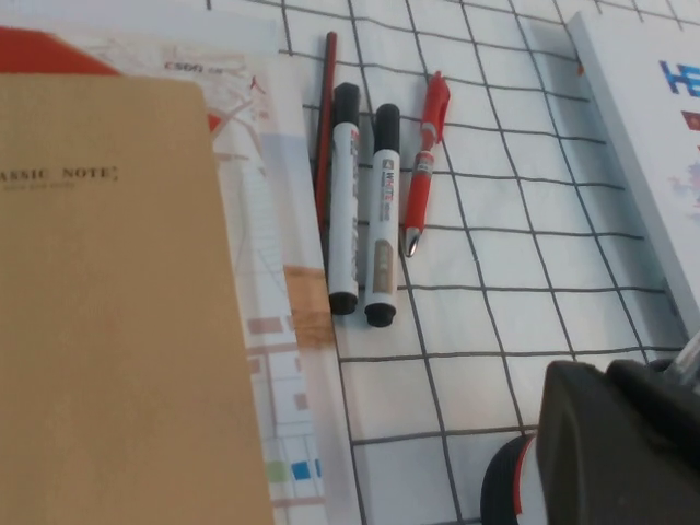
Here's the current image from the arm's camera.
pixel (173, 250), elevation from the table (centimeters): 3.6
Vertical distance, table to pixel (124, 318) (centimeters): 3.5
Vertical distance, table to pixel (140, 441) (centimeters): 3.4
